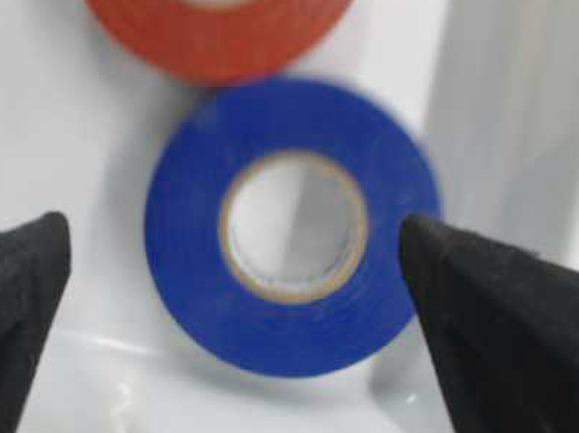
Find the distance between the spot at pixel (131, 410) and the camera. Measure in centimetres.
About 23.5 cm.
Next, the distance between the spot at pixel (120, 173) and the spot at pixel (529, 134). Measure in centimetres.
About 10.6 cm.
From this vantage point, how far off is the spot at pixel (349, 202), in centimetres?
About 25.2 cm.
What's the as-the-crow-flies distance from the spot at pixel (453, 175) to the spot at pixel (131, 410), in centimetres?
About 10.4 cm.
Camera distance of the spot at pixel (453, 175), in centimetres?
About 25.2 cm.
